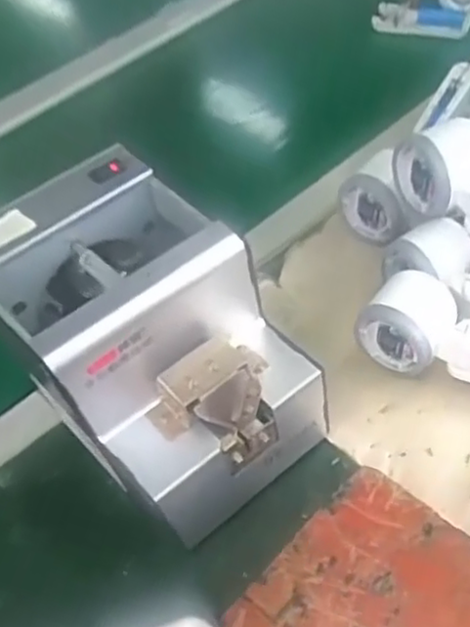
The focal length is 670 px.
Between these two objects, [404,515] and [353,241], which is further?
[353,241]

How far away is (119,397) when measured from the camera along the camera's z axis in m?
0.392

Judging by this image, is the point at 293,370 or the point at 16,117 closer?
the point at 293,370

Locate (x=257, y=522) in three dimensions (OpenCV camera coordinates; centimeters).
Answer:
(1.4, 13.2, 40.8)

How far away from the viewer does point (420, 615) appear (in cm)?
32.1

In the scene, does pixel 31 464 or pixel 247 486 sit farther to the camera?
pixel 31 464

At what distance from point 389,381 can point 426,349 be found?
0.044 m

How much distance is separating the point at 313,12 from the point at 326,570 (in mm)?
1457

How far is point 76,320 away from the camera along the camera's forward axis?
1.168 feet

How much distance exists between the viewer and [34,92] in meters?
0.758

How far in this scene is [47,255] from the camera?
0.404m

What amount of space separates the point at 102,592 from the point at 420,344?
257 millimetres

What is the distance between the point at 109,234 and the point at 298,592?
237 mm

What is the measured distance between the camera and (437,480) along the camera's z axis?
40.9 cm

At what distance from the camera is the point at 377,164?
559 mm

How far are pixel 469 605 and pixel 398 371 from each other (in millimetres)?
184

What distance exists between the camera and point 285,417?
1.299 ft

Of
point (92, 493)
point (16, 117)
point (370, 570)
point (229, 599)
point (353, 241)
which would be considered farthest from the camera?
point (16, 117)

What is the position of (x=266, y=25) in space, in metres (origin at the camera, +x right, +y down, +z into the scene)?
(0.083, -0.618, 1.625)

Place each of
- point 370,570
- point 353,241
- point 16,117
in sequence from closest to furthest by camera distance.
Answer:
point 370,570 → point 353,241 → point 16,117

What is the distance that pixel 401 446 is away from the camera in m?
0.433

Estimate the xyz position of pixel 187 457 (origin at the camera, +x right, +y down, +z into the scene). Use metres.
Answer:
(-0.026, 0.080, 0.368)

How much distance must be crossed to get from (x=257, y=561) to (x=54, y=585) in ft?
0.418
